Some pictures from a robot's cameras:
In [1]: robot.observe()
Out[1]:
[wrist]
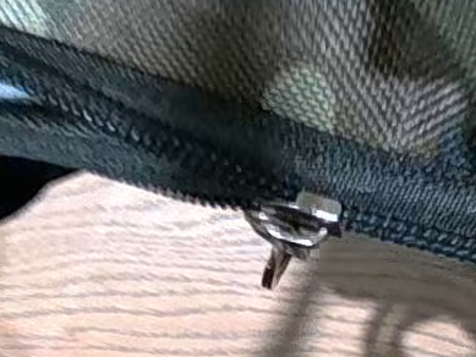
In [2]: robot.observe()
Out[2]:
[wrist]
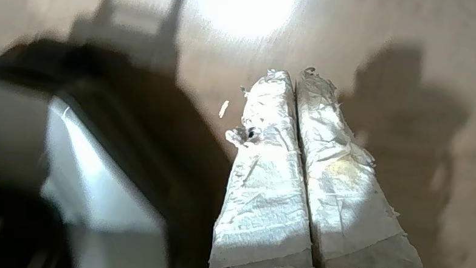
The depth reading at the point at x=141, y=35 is 577mm.
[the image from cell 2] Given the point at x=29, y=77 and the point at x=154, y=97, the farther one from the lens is the point at x=154, y=97.
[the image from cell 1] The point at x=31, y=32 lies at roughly 105mm from the camera.
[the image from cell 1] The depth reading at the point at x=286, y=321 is 295mm.
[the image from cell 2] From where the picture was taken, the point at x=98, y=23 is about 583mm away.
